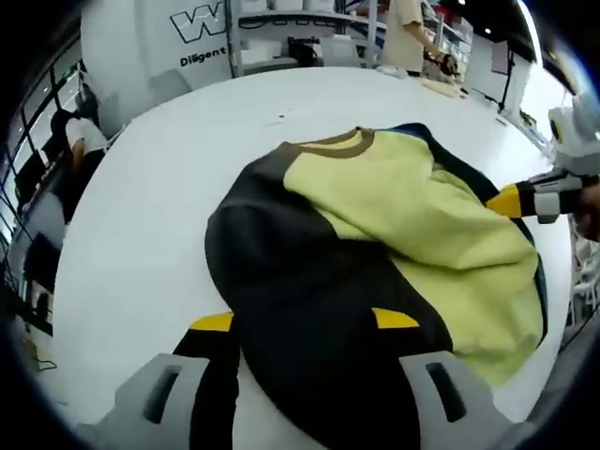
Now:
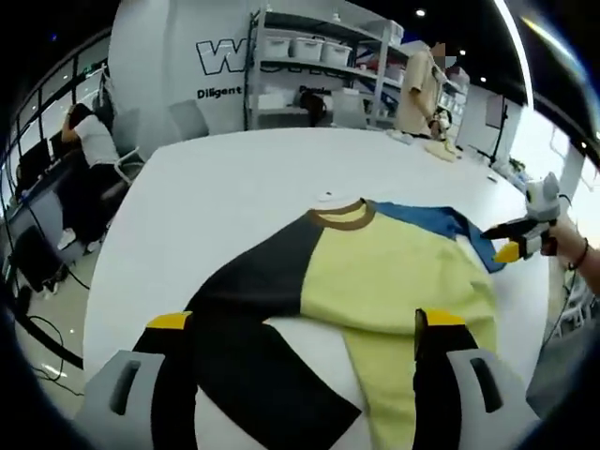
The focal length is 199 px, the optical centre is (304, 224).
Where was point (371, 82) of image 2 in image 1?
[363, 27]
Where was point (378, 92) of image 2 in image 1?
[371, 37]
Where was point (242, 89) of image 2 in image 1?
[226, 49]
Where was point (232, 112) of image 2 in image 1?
[220, 74]
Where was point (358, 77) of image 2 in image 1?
[349, 23]
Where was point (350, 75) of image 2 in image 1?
[340, 22]
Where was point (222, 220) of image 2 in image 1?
[160, 166]
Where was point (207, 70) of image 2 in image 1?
[186, 38]
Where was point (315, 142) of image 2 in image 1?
[288, 79]
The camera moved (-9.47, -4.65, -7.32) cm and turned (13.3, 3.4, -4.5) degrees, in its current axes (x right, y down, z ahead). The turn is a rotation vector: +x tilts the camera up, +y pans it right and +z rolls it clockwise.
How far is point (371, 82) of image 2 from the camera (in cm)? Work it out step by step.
Match in image 1: (363, 27)
Lens distortion: too large to triangulate
Estimated depth: about 228.1 cm
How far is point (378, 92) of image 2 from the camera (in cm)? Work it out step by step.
Match in image 1: (371, 37)
Lens distortion: too large to triangulate
Estimated depth: about 192.6 cm
